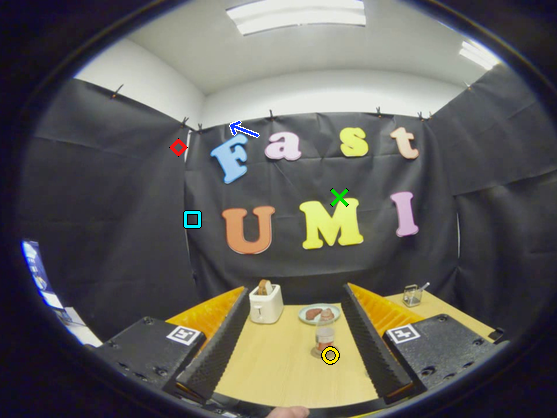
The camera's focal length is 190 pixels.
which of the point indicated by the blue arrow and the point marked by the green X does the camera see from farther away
the point indicated by the blue arrow
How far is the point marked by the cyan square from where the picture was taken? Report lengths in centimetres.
110.2cm
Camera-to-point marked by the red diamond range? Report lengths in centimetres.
111.6cm
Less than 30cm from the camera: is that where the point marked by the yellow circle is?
no
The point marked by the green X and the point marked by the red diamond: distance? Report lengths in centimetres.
112.9cm
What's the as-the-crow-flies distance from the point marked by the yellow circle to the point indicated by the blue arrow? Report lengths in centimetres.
158.0cm
